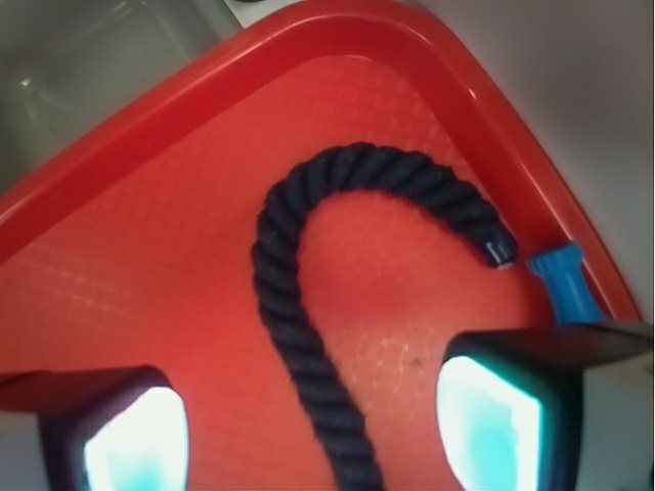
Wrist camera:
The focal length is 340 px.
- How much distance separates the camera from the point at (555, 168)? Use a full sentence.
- The point at (555, 168) is at a depth of 118 mm.
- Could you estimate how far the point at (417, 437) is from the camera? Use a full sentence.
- The distance between the lens and the point at (417, 437) is 125 mm.
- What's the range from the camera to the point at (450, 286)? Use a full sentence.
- The depth at the point at (450, 286) is 128 mm.
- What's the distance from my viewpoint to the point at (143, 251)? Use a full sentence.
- In this image, the depth of the point at (143, 251) is roughly 136 mm.
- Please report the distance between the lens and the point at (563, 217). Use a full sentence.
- Judging by eye, the point at (563, 217) is 116 mm from the camera.
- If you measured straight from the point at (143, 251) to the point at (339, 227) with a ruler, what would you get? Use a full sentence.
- In the real scene, the point at (143, 251) and the point at (339, 227) are separated by 80 mm, point to point.
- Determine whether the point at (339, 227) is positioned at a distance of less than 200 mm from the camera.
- Yep
